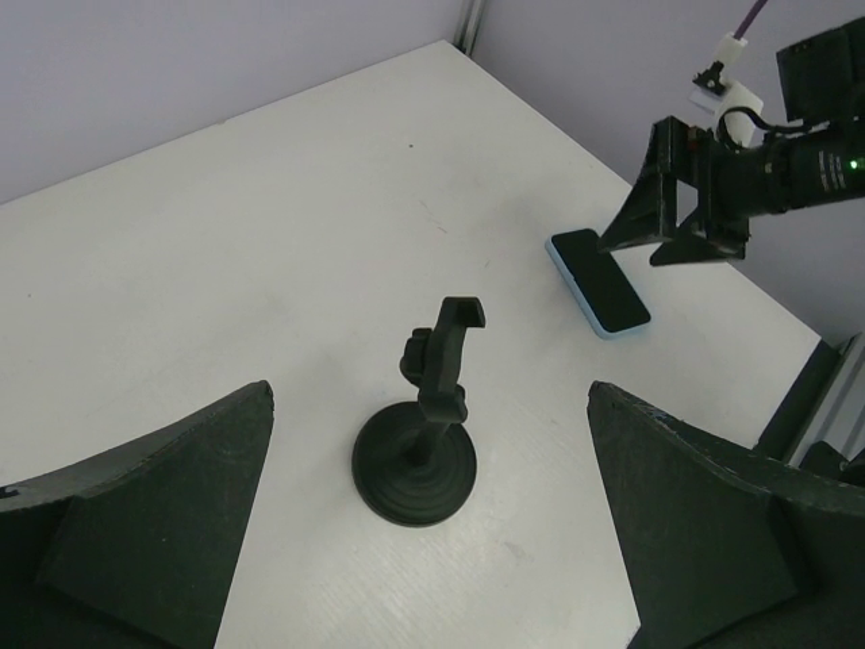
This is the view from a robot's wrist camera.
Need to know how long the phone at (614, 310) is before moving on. 14.4 cm.
